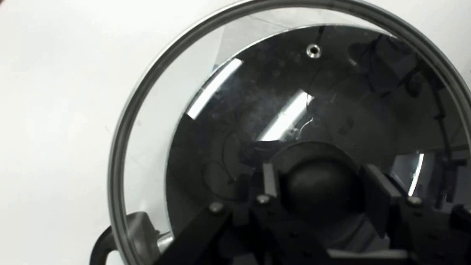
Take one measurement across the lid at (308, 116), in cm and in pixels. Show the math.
Actual span ≈ 25.3 cm
Edges: (111, 155), (465, 86)
Apparent span = √((465 - 111)² + (155 - 86)²) = 361 px
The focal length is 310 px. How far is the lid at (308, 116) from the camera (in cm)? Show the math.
Depth = focal length · actual span / apparent span = 310 · 25.3 / 361 = 21.7 cm
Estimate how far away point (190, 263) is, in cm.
9.1
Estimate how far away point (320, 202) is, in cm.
15.9
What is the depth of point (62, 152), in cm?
36.5
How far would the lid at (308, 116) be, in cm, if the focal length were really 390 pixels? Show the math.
Depth = focal length · actual span / apparent span = 390 · 25.3 / 361 = 27.3 cm
